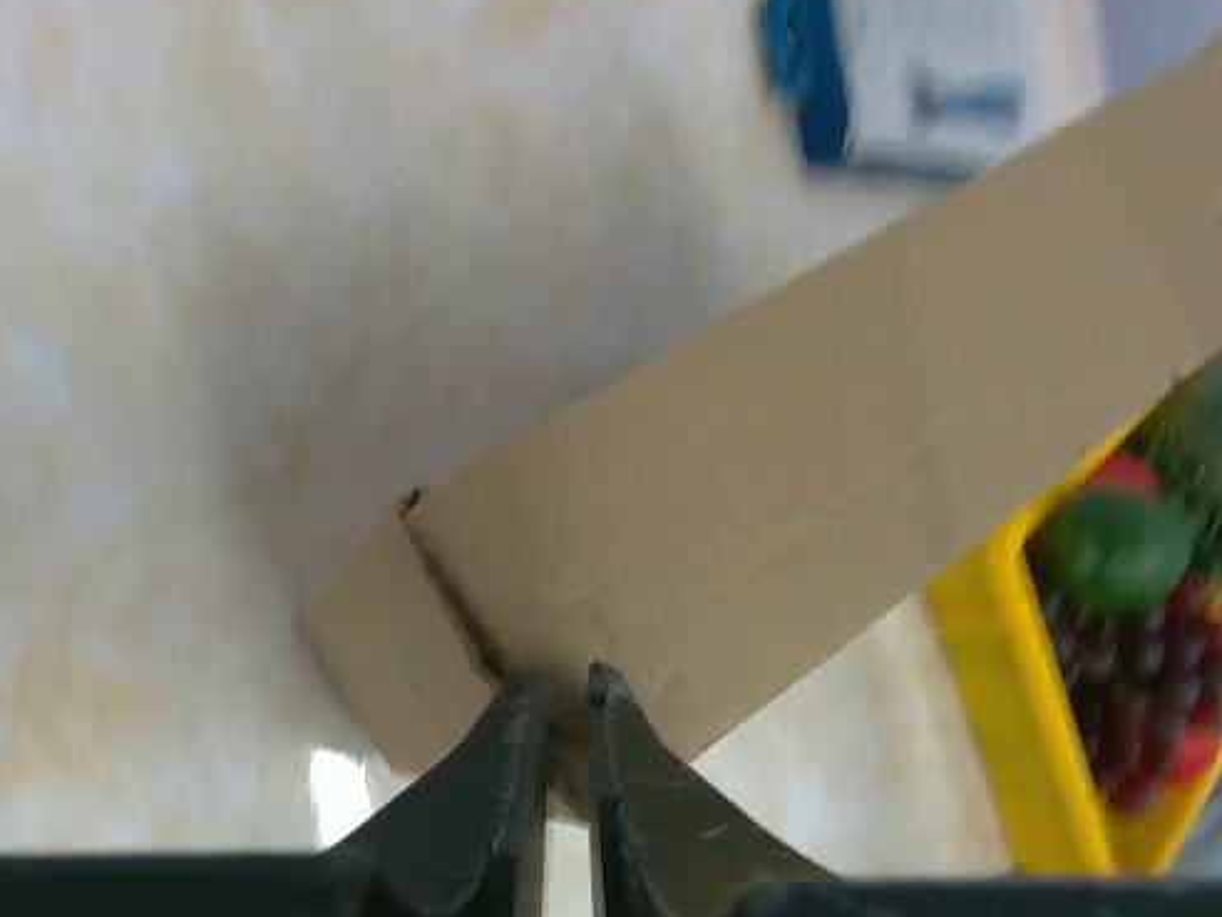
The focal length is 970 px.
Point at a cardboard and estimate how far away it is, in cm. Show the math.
Location: (711, 520)
Edges: (771, 294), (933, 576)
Size in pixels = √((933 - 771)² + (576 - 294)²) = 325 px
Physical size ≈ 6.2 cm
Distance = focal length · physical size / size in pixels = 970 · 6.2 / 325 = 18.5 cm
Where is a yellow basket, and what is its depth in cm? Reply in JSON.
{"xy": [1059, 823], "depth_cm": 51.4}
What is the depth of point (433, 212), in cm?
36.4
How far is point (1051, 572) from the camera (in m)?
0.497
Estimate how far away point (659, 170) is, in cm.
43.9
